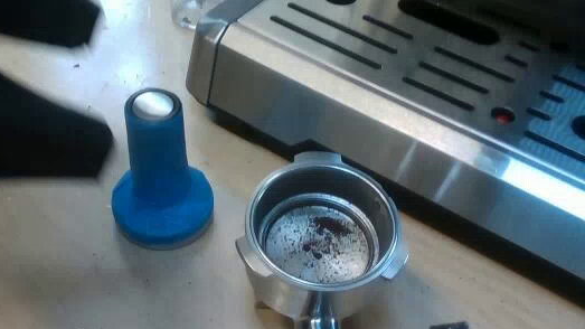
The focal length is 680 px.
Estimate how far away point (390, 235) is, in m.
0.260
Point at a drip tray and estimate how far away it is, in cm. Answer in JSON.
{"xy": [392, 64], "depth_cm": 33.6}
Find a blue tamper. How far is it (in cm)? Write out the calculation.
Position in the image: (163, 201)
Endpoints: (127, 101), (178, 246)
Span in pixels = √((178 − 127)² + (246 − 101)²) = 154 px
True span ≈ 7.4 cm
Distance = focal length × true span / span in pixels = 680 × 7.4 / 154 = 32.7 cm
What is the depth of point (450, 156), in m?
0.304
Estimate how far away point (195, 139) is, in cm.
38.3
